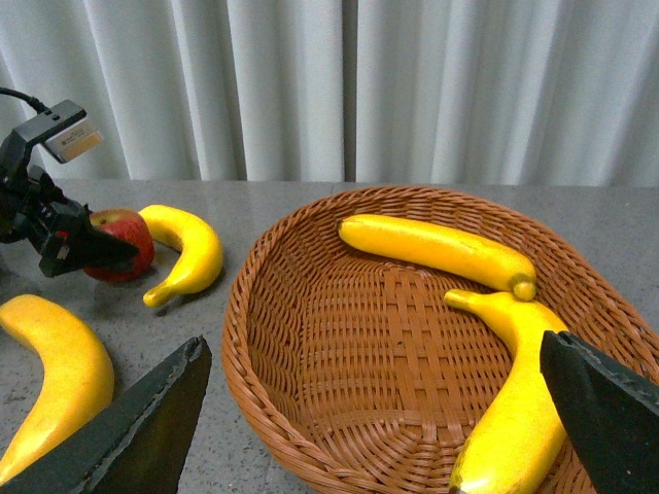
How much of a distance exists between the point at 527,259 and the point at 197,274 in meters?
0.278

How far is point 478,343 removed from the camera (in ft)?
1.002

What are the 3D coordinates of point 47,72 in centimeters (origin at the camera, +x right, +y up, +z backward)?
(-41.2, 26.2, -59.2)

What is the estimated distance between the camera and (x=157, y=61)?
1.928 feet

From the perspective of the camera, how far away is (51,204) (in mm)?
308

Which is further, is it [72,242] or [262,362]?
[72,242]

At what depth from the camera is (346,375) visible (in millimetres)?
279

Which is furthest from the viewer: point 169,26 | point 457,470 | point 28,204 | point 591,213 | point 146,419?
point 169,26

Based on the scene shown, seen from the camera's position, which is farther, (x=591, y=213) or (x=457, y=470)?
(x=591, y=213)

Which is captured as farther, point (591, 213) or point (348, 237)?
point (591, 213)

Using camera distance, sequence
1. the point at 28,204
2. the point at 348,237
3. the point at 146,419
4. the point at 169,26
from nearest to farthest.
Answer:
the point at 146,419, the point at 28,204, the point at 348,237, the point at 169,26

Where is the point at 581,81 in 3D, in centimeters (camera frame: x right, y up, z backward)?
(34.7, 23.6, -56.2)

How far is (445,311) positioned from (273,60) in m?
0.432

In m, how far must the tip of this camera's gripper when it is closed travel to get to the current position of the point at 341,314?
0.236

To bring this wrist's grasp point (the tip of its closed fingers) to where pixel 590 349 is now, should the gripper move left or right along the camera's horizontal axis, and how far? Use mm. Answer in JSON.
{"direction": "right", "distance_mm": 49}

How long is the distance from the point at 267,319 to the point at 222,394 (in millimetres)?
58

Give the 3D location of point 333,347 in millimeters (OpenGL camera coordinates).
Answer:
(2, -70, -301)

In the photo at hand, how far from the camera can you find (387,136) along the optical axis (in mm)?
612

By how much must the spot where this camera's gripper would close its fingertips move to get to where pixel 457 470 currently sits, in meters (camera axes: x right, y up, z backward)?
(0.050, -0.077, -0.084)

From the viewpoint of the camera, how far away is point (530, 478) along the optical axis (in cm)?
18.0

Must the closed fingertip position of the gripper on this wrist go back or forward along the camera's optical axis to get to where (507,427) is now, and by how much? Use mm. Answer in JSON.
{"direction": "forward", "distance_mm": 96}

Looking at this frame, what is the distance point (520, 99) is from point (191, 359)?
0.611 meters

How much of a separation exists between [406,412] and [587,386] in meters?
0.183

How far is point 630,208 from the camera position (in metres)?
0.536

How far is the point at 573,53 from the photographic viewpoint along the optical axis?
1.785ft

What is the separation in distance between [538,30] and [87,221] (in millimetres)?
563

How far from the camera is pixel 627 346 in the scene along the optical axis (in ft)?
0.771
